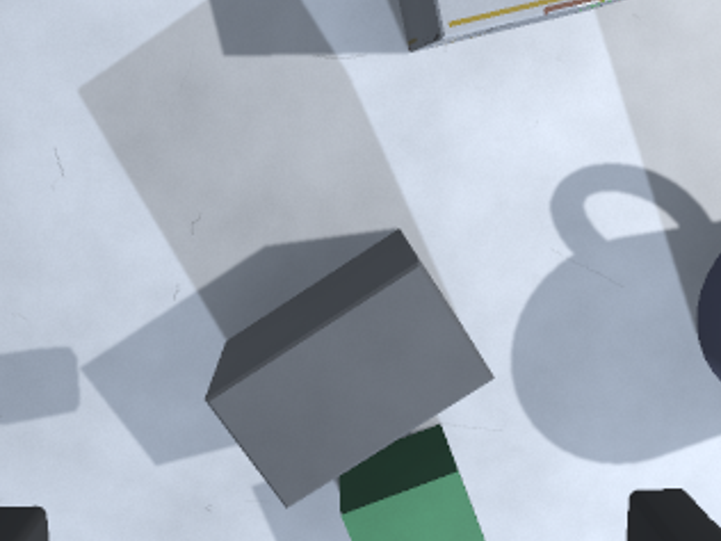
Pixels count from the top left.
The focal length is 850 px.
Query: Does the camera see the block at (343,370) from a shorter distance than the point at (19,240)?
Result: yes
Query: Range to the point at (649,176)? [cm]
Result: 32.3cm
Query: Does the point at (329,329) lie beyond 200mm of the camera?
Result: yes
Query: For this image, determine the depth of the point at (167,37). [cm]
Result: 30.5cm
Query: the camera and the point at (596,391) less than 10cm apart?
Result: no
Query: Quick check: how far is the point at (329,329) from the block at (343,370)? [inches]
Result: 0.5in
